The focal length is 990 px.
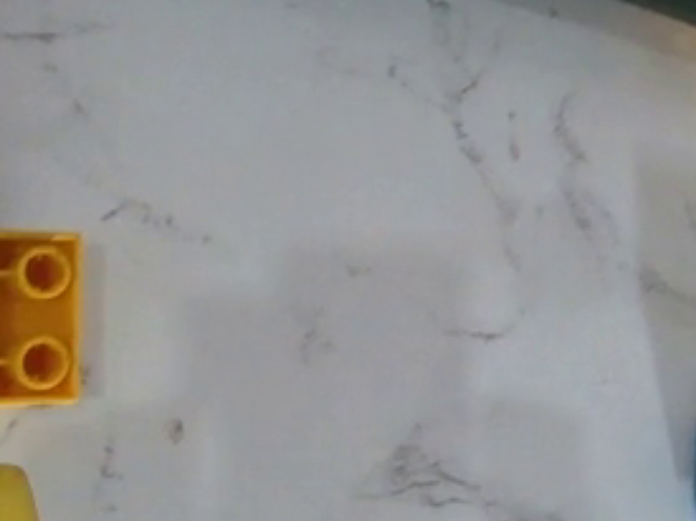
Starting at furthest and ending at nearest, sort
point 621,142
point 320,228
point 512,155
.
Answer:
point 621,142 → point 512,155 → point 320,228

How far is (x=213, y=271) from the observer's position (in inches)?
8.66

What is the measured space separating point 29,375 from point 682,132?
0.678 feet

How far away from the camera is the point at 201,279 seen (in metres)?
0.218

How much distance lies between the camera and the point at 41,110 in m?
0.203

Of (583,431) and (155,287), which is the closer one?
(155,287)

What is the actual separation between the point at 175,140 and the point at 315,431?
0.073m

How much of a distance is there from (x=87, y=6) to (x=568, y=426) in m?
0.162

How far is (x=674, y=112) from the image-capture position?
298 mm

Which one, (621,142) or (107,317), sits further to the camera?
(621,142)

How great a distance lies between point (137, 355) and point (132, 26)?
2.79 inches

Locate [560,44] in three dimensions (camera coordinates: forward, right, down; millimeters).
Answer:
(276, 60, -61)

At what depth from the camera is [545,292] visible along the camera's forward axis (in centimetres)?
26.7

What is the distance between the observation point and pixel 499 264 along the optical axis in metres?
0.260

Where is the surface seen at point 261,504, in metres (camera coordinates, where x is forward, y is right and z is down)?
(0.222, -0.019, 0.054)

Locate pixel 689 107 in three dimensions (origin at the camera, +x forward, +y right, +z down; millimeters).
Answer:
(301, 106, -47)

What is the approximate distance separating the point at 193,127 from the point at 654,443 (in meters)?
0.160

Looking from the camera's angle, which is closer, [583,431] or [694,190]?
[583,431]

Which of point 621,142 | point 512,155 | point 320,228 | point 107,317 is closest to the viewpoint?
point 107,317

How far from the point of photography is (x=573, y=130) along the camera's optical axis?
27.6cm

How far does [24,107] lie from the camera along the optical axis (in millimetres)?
201

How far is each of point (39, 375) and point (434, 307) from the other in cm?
10.3

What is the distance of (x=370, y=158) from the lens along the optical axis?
242 mm
